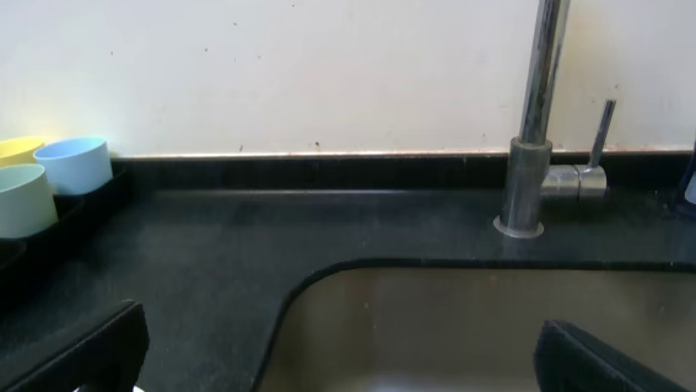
Depth check: is pixel [576, 203] in front of pixel [672, 240] from the camera's point of view?
No.
Checking: how far is pixel [403, 134] from my camera right now (cm)?
49.2 centimetres.
Depth check: which is nearer the camera, pixel [20, 130] or pixel [530, 288]?
Pixel [530, 288].
Please tell me the depth of pixel [397, 181] as seen from the camera. I need it in cm.
49.4 centimetres.
How far away from the viewer does pixel [316, 199] sit (cm)?
49.1 centimetres.
How distant is pixel [20, 130] from pixel [530, 288] (cm)?
65.5 centimetres.
